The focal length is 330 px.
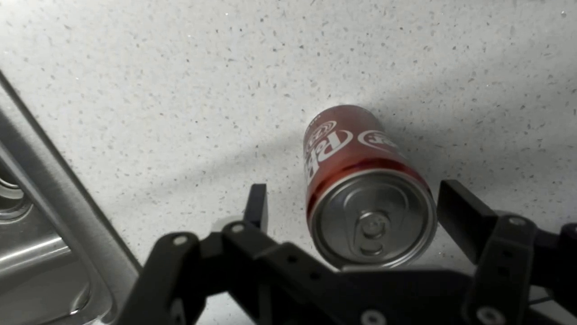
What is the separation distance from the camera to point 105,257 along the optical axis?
280 millimetres

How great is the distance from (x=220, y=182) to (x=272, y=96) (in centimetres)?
7.8

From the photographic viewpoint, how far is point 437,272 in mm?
92

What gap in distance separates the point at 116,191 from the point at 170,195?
0.041 metres

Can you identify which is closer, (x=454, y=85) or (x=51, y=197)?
(x=454, y=85)

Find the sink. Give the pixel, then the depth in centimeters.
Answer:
(58, 194), 25.6 centimeters

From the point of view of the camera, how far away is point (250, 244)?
10.3cm

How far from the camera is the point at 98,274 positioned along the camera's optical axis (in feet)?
0.946

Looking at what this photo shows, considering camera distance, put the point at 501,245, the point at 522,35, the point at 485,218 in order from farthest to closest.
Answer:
the point at 522,35, the point at 485,218, the point at 501,245

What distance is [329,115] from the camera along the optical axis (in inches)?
8.14

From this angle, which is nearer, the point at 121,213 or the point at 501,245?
the point at 501,245

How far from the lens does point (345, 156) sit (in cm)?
14.6

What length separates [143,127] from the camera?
0.769ft

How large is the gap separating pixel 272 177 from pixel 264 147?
0.025m

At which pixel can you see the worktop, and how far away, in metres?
(180,90), 0.224 metres

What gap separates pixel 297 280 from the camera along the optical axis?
0.268 ft

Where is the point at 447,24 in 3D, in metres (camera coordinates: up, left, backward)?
(0.084, -0.097, -0.205)

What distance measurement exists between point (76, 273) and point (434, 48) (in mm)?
410

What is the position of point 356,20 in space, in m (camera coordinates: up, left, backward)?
(0.086, -0.040, -0.205)
